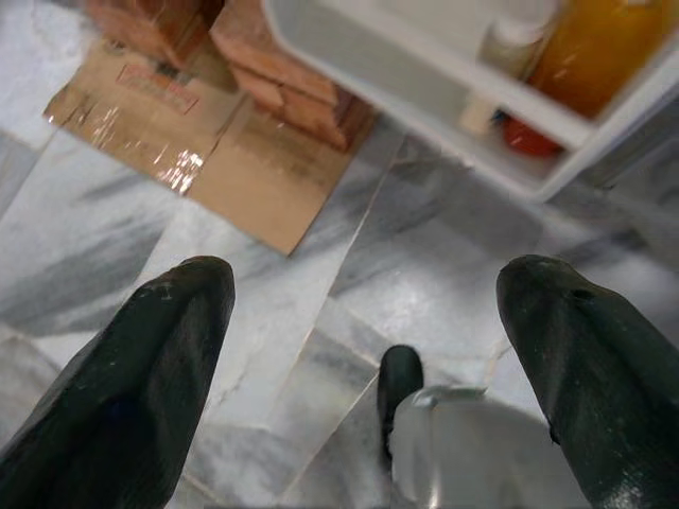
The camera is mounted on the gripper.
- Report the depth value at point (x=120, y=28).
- 77.8 centimetres
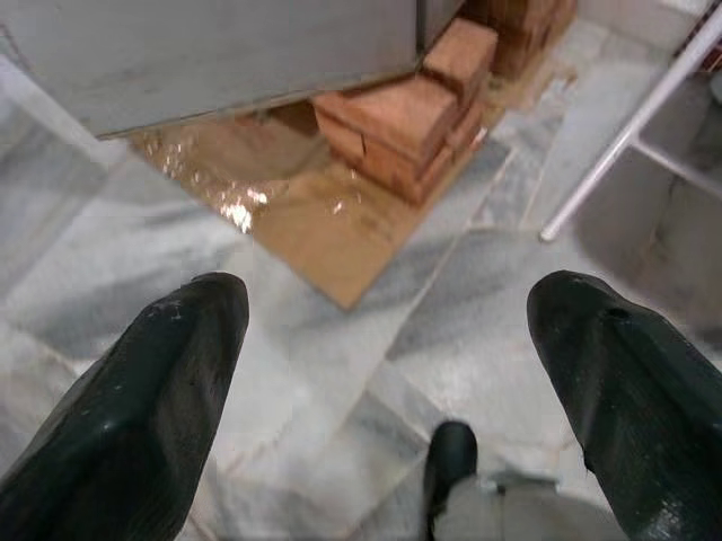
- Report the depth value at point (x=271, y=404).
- 69.7 centimetres
